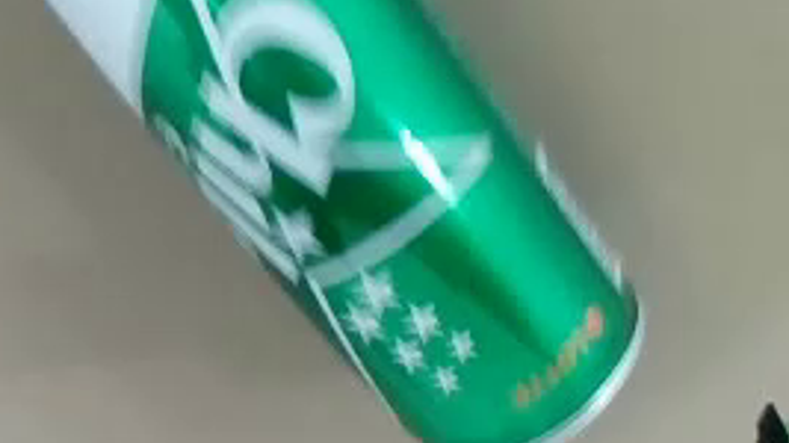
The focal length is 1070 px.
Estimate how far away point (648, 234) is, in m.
0.236
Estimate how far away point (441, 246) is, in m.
0.167
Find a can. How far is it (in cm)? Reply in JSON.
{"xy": [308, 128], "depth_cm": 15.8}
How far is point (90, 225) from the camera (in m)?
0.212
